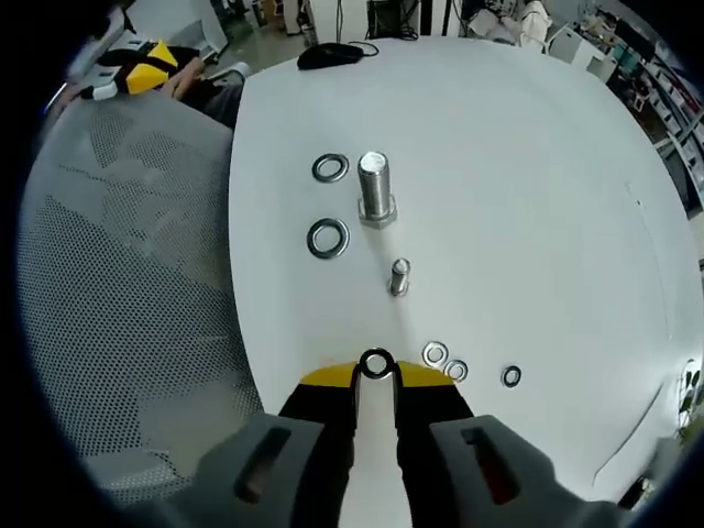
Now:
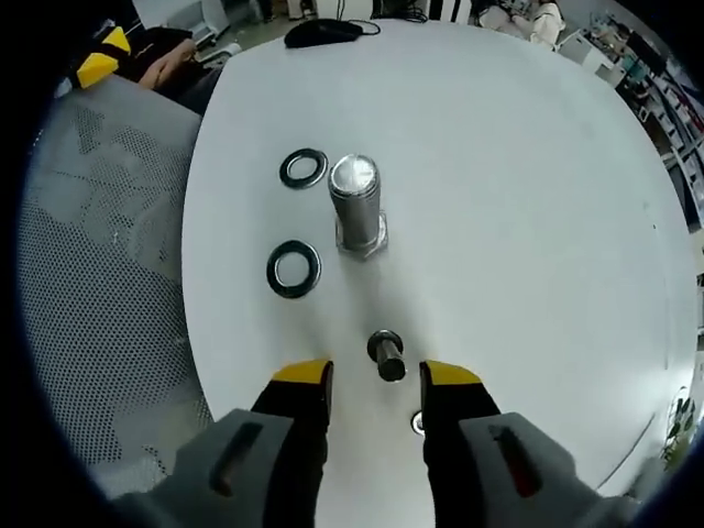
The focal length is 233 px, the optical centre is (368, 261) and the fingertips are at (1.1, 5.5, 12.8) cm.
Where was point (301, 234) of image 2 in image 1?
[332, 214]
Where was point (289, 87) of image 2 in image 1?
[309, 104]
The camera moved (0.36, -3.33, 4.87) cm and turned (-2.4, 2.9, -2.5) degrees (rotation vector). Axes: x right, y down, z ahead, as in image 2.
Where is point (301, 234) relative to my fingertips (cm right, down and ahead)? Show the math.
Same point in image 1: (332, 214)
Lens distortion: small
With the camera's turn undone = (332, 214) rotated by (2.4, -2.9, 2.5) degrees = (322, 201)
Disparity in y = 201 − 234 = -33 px
Pixels from centre = 201 − 261 = -60 px
Depth = (focal length × move down − pixels from centre × move ahead) / disparity = (233 × (-3.33) − (-60) × 4.87) / (-33) = (-775.89 − (-292.2)) / (-33) = -483.69 / (-33) = 14.7 cm
Right of the camera = (x − centre x) × depth / focal length = (301 − 368) × 14.7 / 233 = -4.2 cm
Down from the camera = (y − centre y) × depth / focal length = (234 − 261) × 14.7 / 233 = -1.7 cm
From the fingertips = (right, down, depth) − fingertips = (-4.2, -1.7, 14.7) − (1.1, 5.5, 12.8) = (-5.3, -7.2, 1.9) cm
Between the fingers? no
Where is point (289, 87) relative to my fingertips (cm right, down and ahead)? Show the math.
Same point in image 1: (309, 104)
Lens distortion: too large to triangulate
Depth ≈ 18.3 cm
Right of the camera ≈ -8.3 cm
Down from the camera ≈ -18.3 cm
From the fingertips = (right, down, depth) − fingertips = (-8.3, -18.3, 18.3) − (1.1, 5.5, 12.8) = (-9.4, -23.8, 5.5) cm
Between the fingers? no
